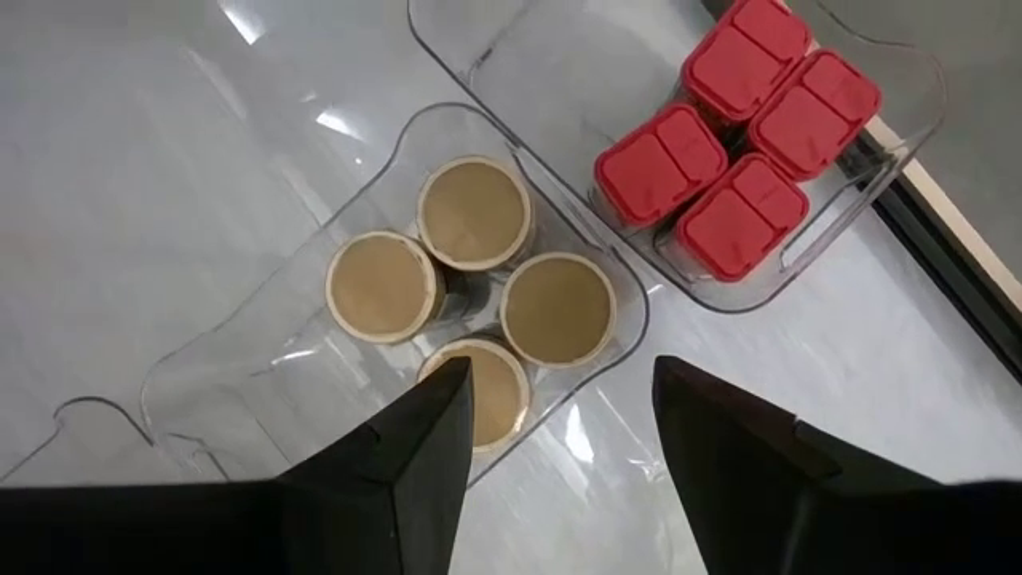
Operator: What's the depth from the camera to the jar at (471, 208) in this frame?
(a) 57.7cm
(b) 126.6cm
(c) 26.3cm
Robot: (c) 26.3cm
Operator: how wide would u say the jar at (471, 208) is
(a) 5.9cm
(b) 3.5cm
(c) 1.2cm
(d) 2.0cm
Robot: (a) 5.9cm
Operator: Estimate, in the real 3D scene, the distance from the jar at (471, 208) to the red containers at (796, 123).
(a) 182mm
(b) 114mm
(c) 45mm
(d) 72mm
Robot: (a) 182mm
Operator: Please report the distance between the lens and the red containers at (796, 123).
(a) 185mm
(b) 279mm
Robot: (b) 279mm
